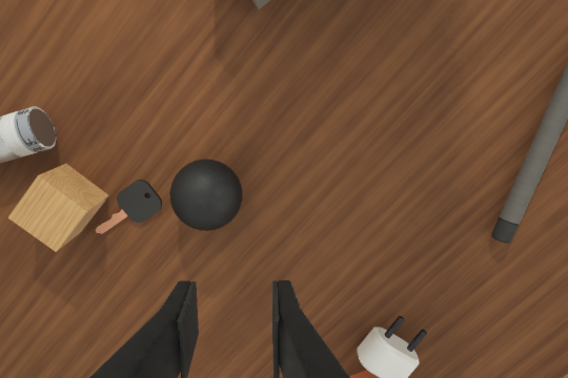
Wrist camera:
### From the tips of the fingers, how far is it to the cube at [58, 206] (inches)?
6.2 in

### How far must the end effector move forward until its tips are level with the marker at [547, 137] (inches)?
5.0 in

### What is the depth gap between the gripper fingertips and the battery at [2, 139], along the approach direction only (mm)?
121 mm

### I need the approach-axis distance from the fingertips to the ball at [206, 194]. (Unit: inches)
4.0 in

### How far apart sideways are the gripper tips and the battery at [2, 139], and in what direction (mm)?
left 140 mm

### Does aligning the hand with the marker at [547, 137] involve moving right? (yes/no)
yes

